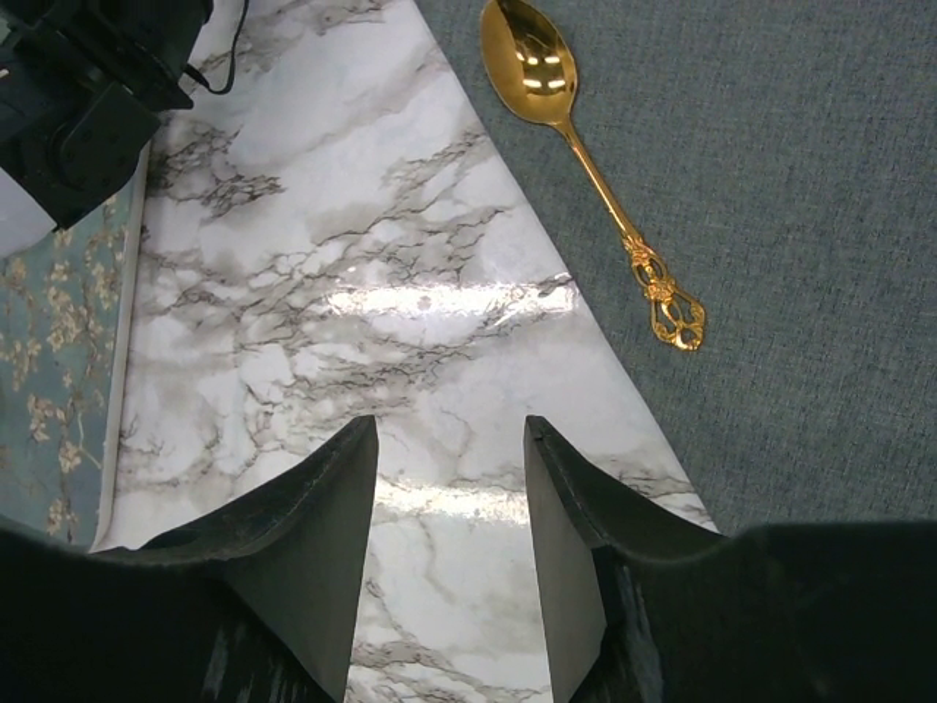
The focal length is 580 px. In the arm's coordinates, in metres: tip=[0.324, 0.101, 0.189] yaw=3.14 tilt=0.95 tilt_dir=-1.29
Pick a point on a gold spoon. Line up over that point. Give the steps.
Gold spoon: at (524, 51)
Spot straight below the gripper: (578, 396)
Error right in the picture ≈ -0.017 m
Error up in the picture ≈ 0.178 m
Picture right, in the arm's axes = (cos(yaw), sin(yaw)) = (cos(3.14), sin(3.14)) = (-1.000, 0.002)
Picture up, in the arm's axes = (-sin(yaw), cos(yaw)) = (-0.002, -1.000)
Move = error right × picture right + error up × picture up = -0.017 × (-1.000, 0.002) + 0.178 × (-0.002, -1.000) = (0.017, -0.178) m
Target = tip + move = (0.324, 0.101) + (0.017, -0.178) = (0.341, -0.077) m
Length of the move = √(0.017² + (-0.178)²) = 0.179 m
Lined up already (within 0.02 m)? 0.179 ≥ 0.02, so no
